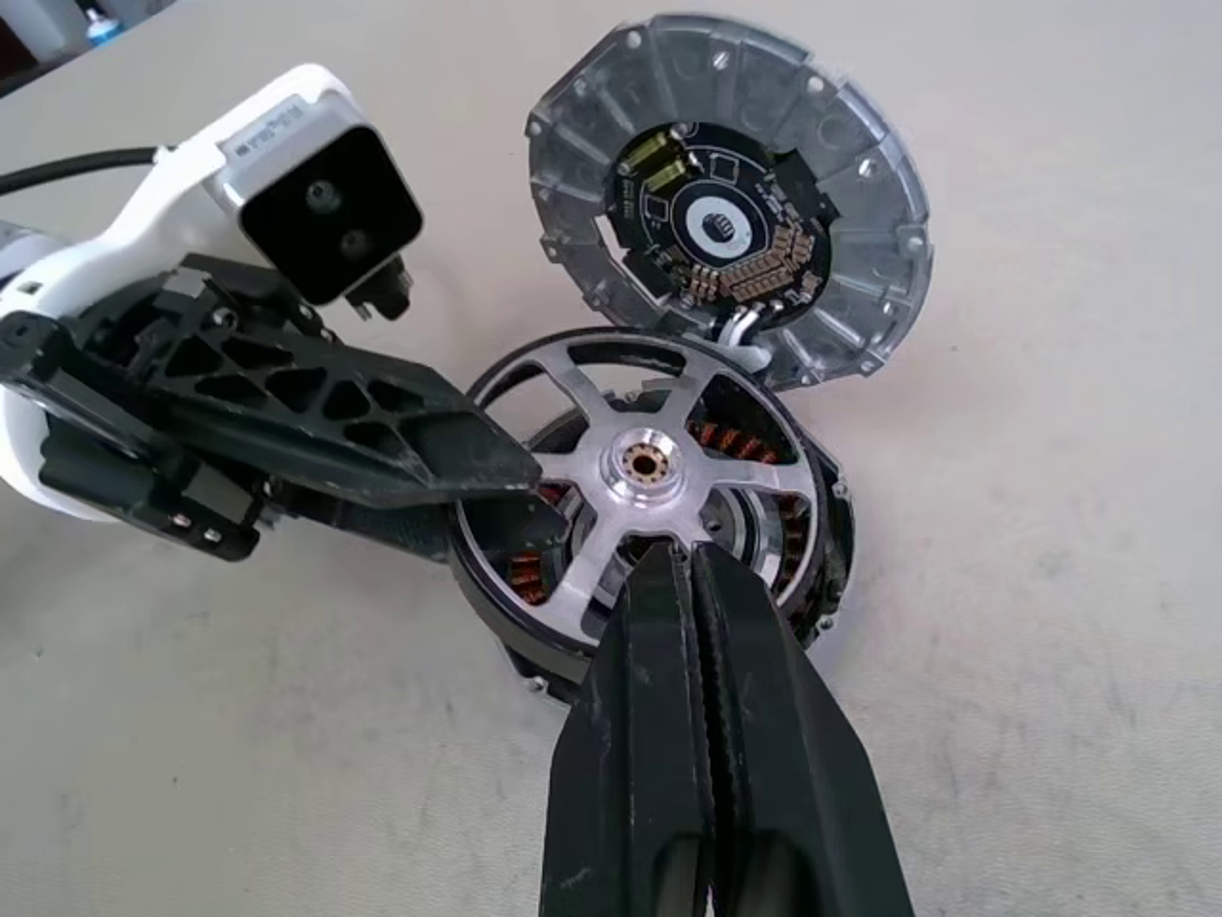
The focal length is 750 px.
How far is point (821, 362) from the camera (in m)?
0.168
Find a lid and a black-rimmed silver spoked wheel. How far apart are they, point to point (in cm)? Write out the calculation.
Lid: pixel (728, 199), depth ≈ 15.3 cm
Black-rimmed silver spoked wheel: pixel (690, 459), depth ≈ 14.2 cm
Gap in the image plane ≈ 5.4 cm
Depth gap = 15.3 - 14.2 = 1.1 cm
Distance = sqrt(gap in the image plane^2 + depth gap^2) = sqrt(5.4^2 + 1.1^2) = 5.5 cm
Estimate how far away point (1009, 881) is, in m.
0.141
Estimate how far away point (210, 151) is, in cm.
16.9
